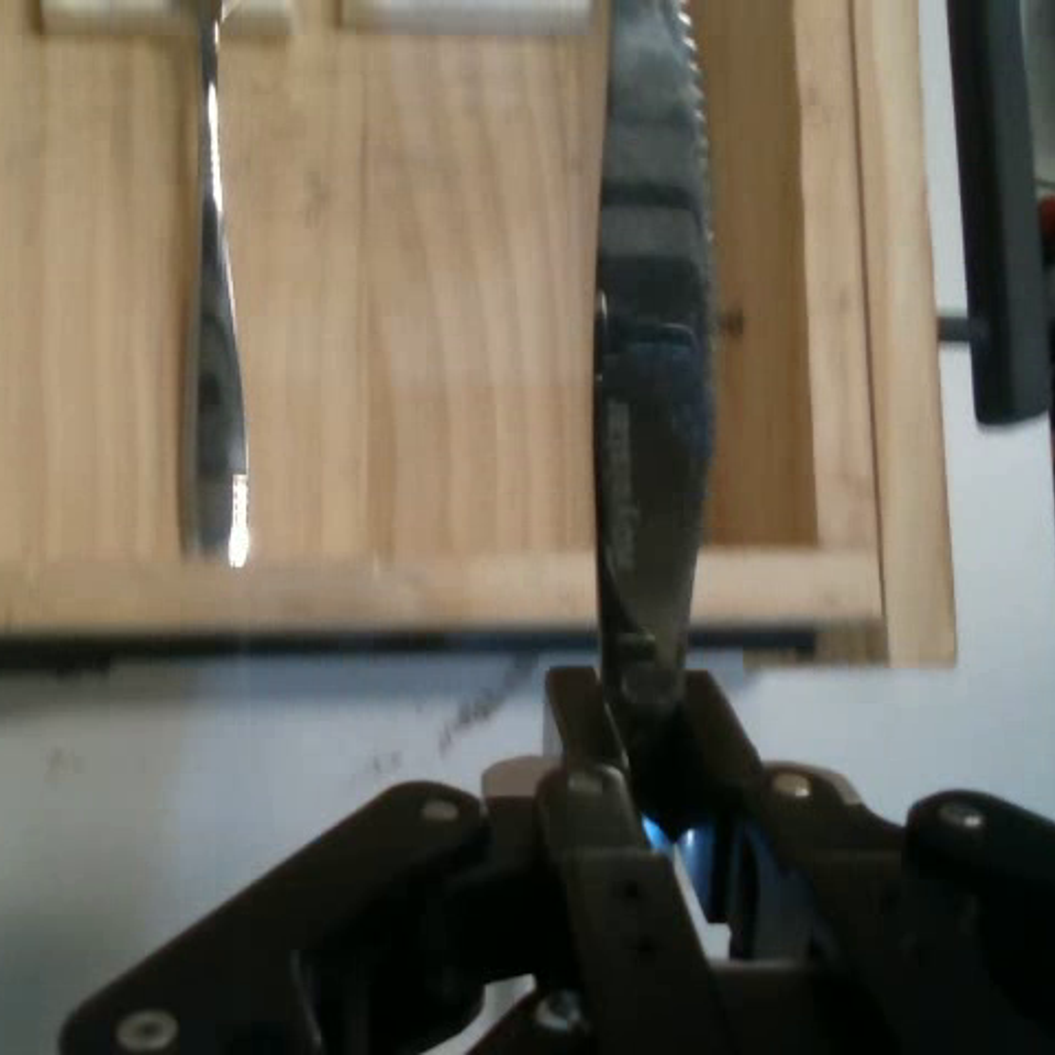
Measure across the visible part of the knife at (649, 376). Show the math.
Real size ≈ 1.5 cm
Edges: (594, 376), (711, 376)
Size in pixels = 711 − 594 = 117 px
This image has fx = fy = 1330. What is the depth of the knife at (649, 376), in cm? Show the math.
Distance from the camera = focal length × real size / size in pixels = 1330 × 1.5 / 117 = 17.1 cm
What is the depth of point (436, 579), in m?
0.303
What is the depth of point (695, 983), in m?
0.100
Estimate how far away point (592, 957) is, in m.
0.102
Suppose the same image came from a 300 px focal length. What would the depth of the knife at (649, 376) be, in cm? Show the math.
Distance from the camera = focal length × real size / size in pixels = 300 × 1.5 / 117 = 3.8 cm
